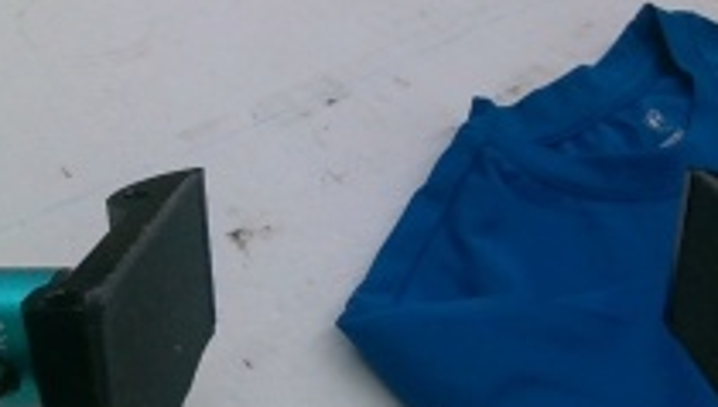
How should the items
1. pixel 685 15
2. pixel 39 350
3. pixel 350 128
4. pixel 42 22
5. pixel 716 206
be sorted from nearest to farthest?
pixel 39 350
pixel 716 206
pixel 350 128
pixel 42 22
pixel 685 15

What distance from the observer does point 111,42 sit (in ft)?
0.922

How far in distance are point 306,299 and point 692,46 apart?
21.9 centimetres

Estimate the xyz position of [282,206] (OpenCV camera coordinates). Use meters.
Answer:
(-0.024, 0.001, 0.230)

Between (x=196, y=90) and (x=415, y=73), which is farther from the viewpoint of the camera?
(x=415, y=73)

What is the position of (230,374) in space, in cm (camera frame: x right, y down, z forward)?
(-3.2, 4.3, 18.5)

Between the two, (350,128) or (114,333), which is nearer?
(114,333)

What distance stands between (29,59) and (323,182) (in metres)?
0.117

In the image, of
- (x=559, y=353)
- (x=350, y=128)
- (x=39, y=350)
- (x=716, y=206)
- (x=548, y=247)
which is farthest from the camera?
(x=350, y=128)

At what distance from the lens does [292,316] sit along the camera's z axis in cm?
20.1

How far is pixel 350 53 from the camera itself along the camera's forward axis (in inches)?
11.78

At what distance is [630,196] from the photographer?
0.816 ft

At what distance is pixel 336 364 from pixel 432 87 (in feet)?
0.443

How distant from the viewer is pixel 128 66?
0.892 ft

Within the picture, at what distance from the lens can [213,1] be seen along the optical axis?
31.2 cm

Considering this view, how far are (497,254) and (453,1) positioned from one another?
16.2 centimetres

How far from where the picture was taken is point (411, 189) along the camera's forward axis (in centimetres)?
24.4

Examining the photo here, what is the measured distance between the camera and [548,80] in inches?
12.01

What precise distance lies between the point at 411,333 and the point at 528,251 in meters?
0.058

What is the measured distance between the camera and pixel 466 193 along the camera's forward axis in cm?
23.5

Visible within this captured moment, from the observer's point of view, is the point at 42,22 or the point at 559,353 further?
the point at 42,22

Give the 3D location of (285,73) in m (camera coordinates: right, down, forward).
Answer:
(-0.028, -0.049, 0.282)

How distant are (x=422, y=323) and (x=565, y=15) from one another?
21.6cm
